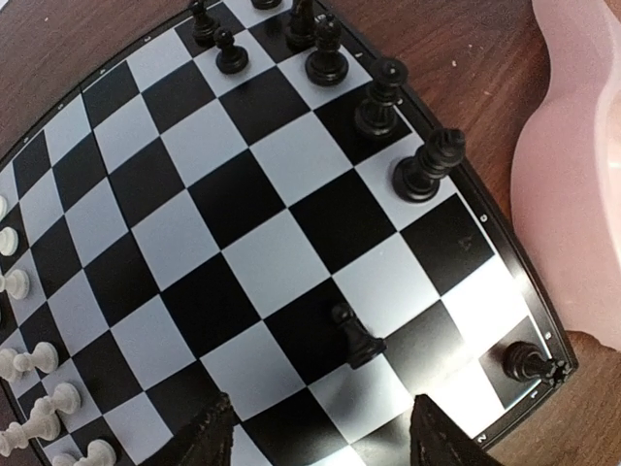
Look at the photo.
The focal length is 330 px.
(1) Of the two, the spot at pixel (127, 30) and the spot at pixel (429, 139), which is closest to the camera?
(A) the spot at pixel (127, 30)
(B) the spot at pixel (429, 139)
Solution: (B)
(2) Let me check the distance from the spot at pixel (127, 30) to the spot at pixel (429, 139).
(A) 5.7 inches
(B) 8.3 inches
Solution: (B)
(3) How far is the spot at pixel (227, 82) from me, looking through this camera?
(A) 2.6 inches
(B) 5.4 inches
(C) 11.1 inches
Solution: (B)
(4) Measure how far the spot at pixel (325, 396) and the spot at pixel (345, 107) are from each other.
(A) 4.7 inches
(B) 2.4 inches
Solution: (A)
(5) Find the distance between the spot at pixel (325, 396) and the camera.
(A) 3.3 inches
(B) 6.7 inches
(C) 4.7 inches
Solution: (C)
